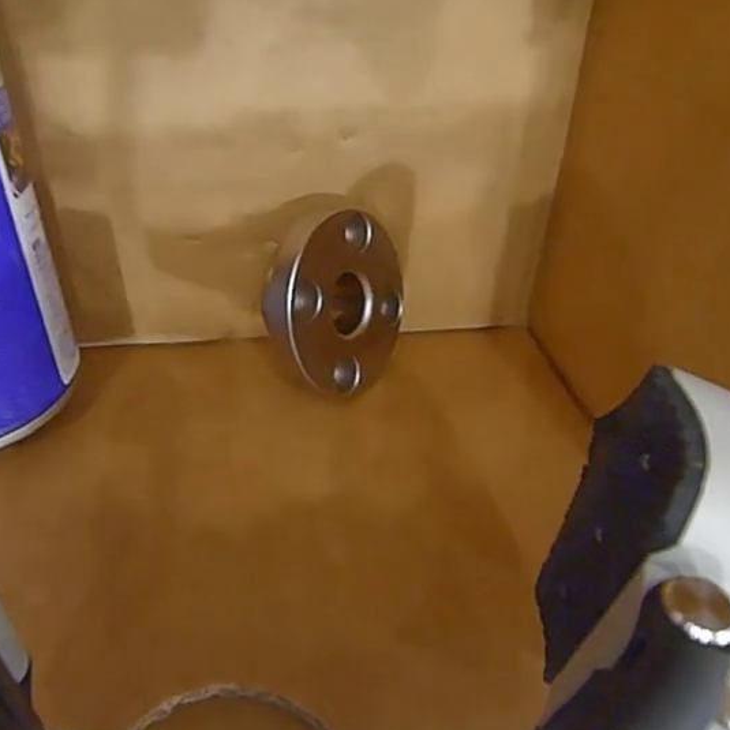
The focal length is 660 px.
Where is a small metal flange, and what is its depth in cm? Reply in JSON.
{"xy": [334, 284], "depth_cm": 18.6}
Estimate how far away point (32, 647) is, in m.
0.14
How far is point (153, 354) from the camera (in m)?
0.22
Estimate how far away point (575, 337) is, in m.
0.20
